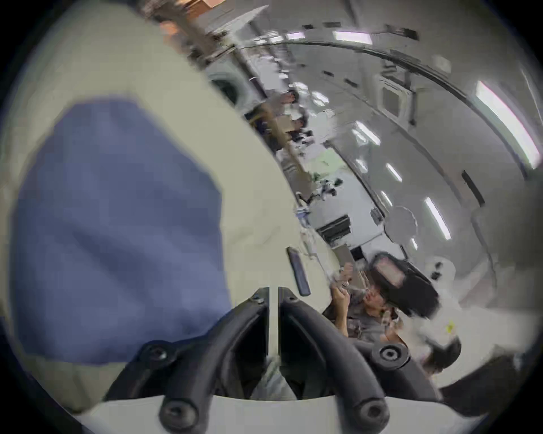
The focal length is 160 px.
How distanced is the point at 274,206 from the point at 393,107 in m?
3.893

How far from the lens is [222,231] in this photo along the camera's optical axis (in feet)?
0.781

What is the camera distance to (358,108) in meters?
5.405

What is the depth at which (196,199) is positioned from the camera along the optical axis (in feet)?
0.686

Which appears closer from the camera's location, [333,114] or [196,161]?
[196,161]

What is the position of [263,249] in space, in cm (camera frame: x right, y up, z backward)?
(-1.8, -6.7, -33.6)

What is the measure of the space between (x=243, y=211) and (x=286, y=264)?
182 mm

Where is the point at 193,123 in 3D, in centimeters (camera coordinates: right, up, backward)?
(-17.6, 21.1, -29.5)

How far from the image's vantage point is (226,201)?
289 mm

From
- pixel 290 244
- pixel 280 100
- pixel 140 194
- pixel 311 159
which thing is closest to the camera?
pixel 140 194

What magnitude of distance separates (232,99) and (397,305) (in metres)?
1.656

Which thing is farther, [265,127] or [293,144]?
[293,144]

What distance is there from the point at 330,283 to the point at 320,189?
3770mm

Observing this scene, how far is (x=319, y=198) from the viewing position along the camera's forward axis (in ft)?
14.258

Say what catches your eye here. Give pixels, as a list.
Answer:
- shirt [117,229]

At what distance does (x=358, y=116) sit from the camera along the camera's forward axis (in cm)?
572.9

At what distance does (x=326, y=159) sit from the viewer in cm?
528.1

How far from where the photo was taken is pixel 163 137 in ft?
0.615
